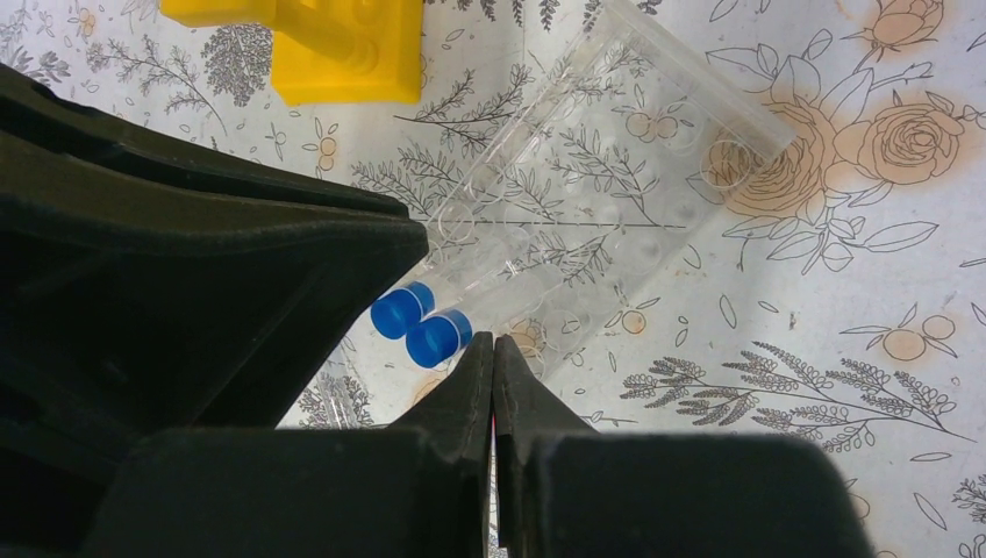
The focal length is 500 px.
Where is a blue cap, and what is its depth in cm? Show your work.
Pixel: (440, 336)
Edge pixels: (409, 354), (468, 321)
Size in the image = √((468 - 409)² + (354 - 321)²) = 68 px
Actual size ≈ 1.9 cm
Distance from the camera = focal length · actual size / size in the image = 500 · 1.9 / 68 = 14.0 cm
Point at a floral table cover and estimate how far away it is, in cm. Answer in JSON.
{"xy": [802, 331], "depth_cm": 17.9}
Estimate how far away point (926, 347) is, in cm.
16.6
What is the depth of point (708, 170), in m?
0.186
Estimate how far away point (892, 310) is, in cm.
16.9
